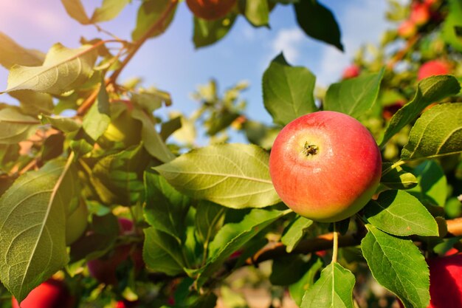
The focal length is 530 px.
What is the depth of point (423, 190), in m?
0.44
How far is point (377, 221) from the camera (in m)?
0.34
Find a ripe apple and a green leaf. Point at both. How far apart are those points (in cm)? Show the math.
Ripe apple: at (325, 165), depth ≈ 32.2 cm
Green leaf: at (223, 176), depth ≈ 38.1 cm
Difference in the image plane ≈ 6.3 cm
Depth difference = 38.1 − 32.2 = 5.9 cm
Distance = √(difference in the image plane² + depth difference²) = √(6.3² + 5.9²) = 8.6 cm
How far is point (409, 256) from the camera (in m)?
0.32
